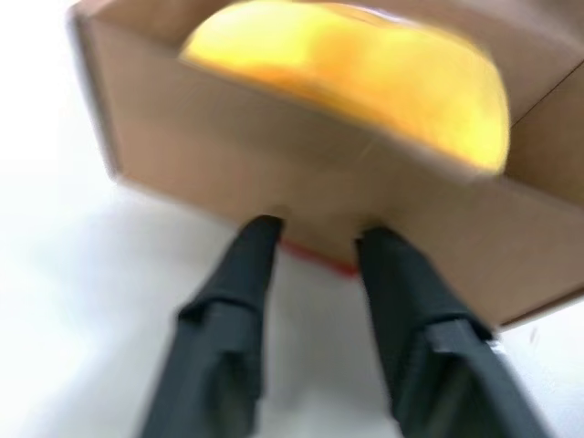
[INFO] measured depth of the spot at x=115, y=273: 11 centimeters
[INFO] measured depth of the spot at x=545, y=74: 17 centimeters
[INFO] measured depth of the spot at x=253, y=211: 10 centimeters
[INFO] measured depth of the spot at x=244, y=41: 9 centimeters
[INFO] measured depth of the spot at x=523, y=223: 8 centimeters
